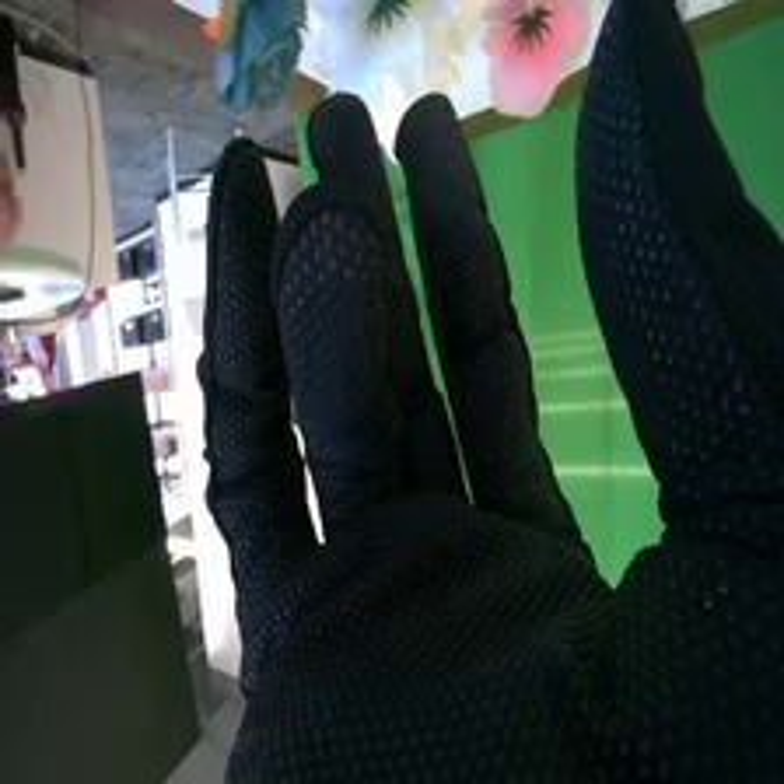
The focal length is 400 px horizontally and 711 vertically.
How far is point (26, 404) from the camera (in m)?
0.497
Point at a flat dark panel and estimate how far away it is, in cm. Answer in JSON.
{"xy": [89, 561], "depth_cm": 53.7}
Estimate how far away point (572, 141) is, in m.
0.672
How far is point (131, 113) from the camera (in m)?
2.221
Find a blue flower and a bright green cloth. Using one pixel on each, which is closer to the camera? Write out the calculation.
Blue flower: pixel (264, 57), depth ~ 13.0 cm
Bright green cloth: pixel (568, 376), depth ~ 72.0 cm
Depths: 13.0 < 72.0
Closer: blue flower
